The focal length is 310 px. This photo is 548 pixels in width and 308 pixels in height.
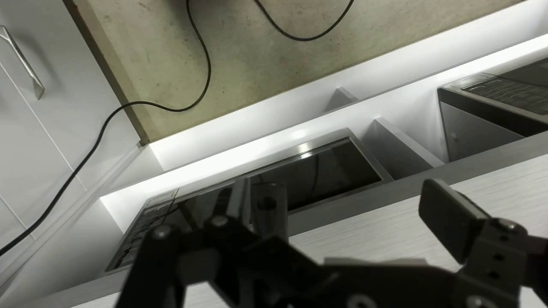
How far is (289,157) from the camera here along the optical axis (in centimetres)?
70.1

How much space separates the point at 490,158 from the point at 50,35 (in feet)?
3.527

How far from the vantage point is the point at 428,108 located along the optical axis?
2.378 feet

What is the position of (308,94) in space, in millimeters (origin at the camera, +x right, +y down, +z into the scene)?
(125, -213, 1126)

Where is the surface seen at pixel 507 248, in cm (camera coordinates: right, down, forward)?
(7.1, 2.9, 9.5)

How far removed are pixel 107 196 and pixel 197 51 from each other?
2.099ft

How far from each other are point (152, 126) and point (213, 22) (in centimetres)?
49.5

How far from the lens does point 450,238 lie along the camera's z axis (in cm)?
13.6

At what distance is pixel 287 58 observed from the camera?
119.0 cm

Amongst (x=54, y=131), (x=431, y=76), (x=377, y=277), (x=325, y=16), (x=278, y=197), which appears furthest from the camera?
(x=325, y=16)

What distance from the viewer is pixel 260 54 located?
1.187 metres

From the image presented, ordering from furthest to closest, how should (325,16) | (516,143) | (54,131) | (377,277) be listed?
(325,16) > (54,131) > (516,143) > (377,277)

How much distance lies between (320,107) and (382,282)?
1.083m

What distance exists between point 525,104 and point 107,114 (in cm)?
110.3

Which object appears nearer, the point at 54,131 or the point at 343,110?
the point at 343,110

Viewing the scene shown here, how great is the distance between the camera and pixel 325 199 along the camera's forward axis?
0.485 meters

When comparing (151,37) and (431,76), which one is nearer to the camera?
(431,76)

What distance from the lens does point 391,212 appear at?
328 mm

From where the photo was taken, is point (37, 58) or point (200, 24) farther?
point (200, 24)

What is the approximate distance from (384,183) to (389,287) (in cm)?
40.7

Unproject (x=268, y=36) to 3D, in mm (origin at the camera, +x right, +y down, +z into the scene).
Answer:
(-18, -436, 1160)

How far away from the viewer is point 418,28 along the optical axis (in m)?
1.146

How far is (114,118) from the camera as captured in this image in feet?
3.572
